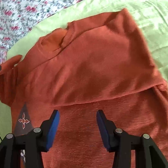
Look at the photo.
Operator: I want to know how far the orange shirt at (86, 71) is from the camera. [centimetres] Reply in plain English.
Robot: Close to 18.8 cm.
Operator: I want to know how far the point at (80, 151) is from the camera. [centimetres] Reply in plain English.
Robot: Close to 13.4 cm.
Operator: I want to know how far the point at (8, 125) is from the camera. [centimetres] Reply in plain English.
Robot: Close to 30.7 cm.
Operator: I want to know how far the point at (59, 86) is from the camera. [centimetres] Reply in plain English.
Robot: Close to 21.4 cm.
